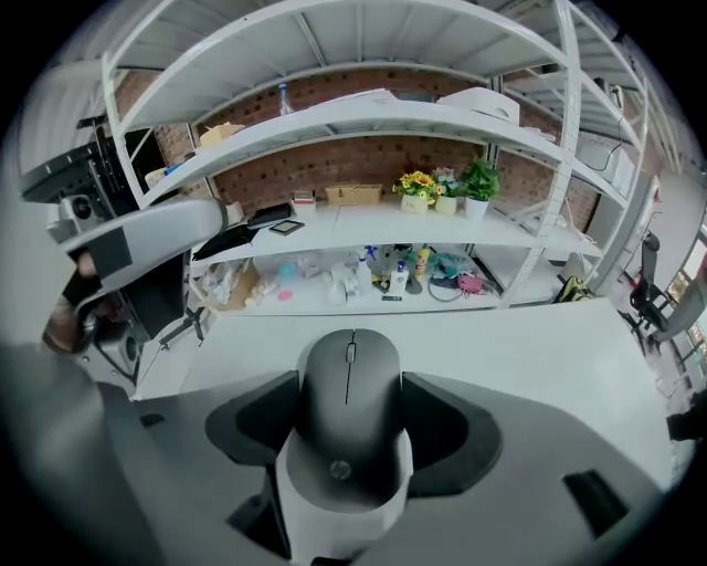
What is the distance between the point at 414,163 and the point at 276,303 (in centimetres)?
125.1

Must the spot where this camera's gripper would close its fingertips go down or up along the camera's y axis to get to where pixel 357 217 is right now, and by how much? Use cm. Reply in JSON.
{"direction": "up", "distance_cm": 38.0}

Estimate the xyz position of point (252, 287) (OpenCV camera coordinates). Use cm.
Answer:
(-70.0, -0.4, 108.2)

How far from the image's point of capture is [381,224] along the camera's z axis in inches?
25.95

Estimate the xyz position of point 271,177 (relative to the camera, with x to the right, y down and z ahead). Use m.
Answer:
(-0.556, -0.766, 0.968)

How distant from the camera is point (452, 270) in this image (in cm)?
91.9

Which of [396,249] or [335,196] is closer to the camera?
[335,196]

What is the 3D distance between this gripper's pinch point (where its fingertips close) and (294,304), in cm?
94.5

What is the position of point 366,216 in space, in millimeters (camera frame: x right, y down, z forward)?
(66, -333, 735)

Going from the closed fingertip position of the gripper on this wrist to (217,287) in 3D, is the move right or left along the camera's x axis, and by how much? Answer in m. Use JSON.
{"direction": "left", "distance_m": 0.816}

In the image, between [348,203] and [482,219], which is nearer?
[482,219]

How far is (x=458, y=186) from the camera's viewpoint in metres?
0.589

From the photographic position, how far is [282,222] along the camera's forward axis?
2.623 feet

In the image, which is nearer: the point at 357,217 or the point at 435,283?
the point at 357,217

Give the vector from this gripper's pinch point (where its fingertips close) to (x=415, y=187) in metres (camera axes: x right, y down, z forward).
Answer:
(0.278, -0.482, 0.517)

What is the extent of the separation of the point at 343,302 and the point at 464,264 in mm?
790

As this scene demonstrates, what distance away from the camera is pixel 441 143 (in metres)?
0.770

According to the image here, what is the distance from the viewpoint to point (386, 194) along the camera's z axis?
0.978 metres

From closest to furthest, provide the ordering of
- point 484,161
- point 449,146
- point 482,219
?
point 484,161
point 482,219
point 449,146

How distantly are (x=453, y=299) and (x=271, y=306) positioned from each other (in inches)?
42.69

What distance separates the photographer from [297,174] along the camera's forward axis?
0.960 m

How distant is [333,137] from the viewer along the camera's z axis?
0.751 metres

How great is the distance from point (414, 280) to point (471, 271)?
394 mm

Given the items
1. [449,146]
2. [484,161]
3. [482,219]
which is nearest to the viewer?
[484,161]

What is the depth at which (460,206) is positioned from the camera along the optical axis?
0.753 m

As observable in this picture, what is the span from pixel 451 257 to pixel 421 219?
0.448 meters

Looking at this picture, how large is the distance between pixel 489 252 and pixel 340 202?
48.43 inches
